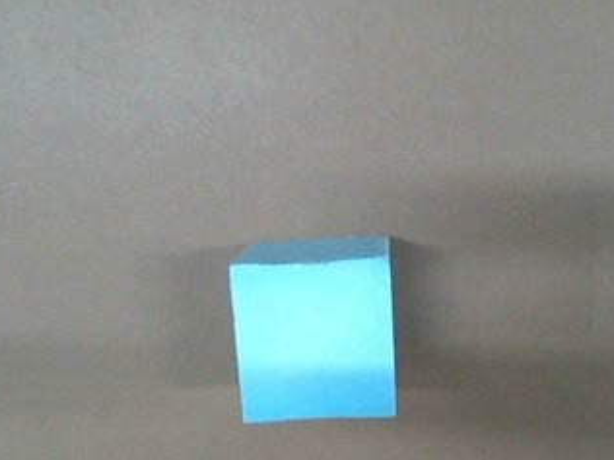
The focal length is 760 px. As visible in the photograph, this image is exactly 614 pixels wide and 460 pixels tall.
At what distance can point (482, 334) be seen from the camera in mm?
327

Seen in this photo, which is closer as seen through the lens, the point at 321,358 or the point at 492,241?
the point at 321,358

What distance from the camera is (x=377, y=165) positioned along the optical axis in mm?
323

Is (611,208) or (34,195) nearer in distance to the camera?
(611,208)

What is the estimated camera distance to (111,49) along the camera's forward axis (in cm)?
32.8

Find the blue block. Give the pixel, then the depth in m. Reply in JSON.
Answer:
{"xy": [313, 330], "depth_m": 0.270}

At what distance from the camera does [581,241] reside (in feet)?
1.045

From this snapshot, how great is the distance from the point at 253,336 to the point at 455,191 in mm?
111

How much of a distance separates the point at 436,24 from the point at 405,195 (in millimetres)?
73

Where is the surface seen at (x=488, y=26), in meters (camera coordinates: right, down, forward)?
(0.076, -0.085, 0.312)

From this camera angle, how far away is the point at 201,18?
323mm

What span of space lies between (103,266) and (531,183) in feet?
0.624

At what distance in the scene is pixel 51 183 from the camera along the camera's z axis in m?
0.337

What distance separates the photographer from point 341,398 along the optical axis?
0.274 meters

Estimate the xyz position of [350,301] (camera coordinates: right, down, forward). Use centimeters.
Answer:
(1.6, 2.6, 26.7)

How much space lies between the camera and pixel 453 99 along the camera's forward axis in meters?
0.317

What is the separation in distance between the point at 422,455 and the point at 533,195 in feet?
0.415
